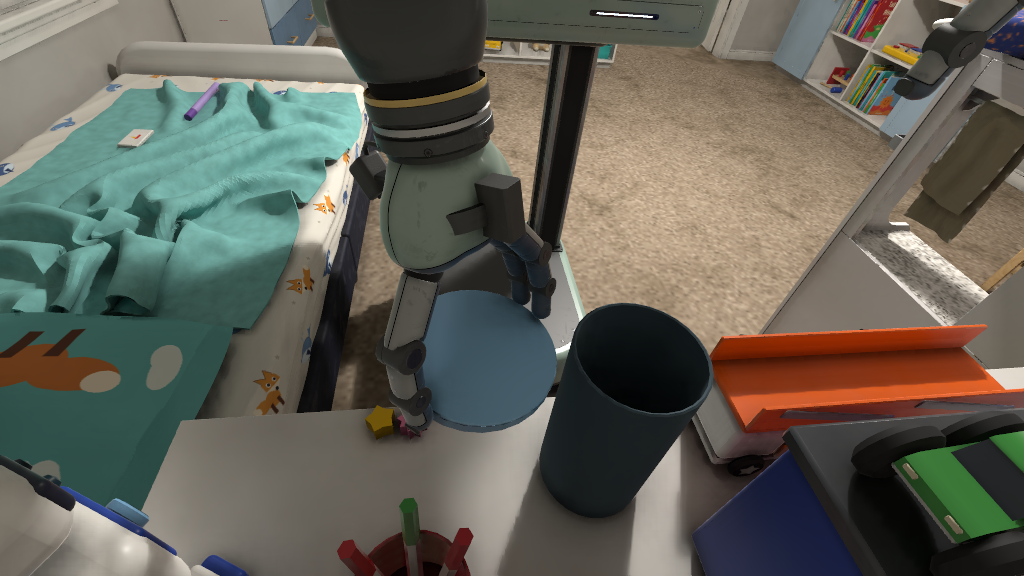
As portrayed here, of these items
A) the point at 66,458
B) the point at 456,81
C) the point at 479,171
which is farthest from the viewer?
the point at 66,458

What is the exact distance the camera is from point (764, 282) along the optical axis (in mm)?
1708

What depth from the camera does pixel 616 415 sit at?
1.056 ft

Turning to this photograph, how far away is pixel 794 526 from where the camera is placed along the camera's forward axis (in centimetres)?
31.2

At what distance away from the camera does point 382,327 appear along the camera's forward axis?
1.389 meters

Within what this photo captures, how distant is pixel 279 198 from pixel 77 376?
0.630 m

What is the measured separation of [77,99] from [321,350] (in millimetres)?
1600

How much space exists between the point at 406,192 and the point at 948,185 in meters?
1.172

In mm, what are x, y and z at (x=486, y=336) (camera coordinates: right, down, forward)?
(-19, 37, 332)

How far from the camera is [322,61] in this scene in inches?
74.29

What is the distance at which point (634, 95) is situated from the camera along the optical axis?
3.022 meters

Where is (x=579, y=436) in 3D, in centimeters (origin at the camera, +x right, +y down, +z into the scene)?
(5.7, 12.5, 36.9)

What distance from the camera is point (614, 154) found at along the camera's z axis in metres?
2.369

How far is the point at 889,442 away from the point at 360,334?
1.305m

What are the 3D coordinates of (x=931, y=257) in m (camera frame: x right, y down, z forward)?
(1.006, -0.073, 1.053)

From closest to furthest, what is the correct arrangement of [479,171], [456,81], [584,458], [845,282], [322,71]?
[456,81], [479,171], [584,458], [845,282], [322,71]

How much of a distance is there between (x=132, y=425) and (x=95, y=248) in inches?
20.93

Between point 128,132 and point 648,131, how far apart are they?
7.947ft

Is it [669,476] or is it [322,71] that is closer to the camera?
[669,476]

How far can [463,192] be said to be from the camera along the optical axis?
0.215 meters

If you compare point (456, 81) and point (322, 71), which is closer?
point (456, 81)

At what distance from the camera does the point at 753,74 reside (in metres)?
3.588

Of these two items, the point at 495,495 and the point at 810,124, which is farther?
the point at 810,124
